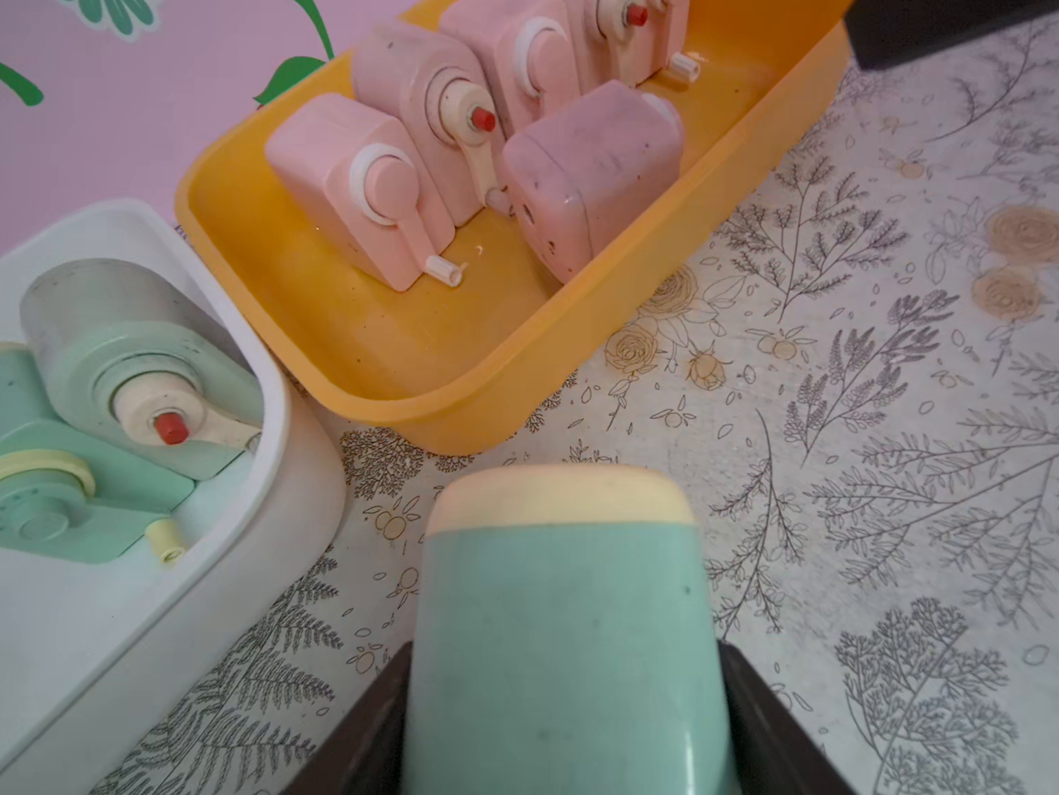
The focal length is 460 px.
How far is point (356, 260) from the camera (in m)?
0.263
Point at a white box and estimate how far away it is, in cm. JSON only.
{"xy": [289, 470], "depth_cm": 16.4}
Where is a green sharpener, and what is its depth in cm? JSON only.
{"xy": [559, 633], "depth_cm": 6.9}
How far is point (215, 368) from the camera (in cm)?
20.3
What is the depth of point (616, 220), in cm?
19.1
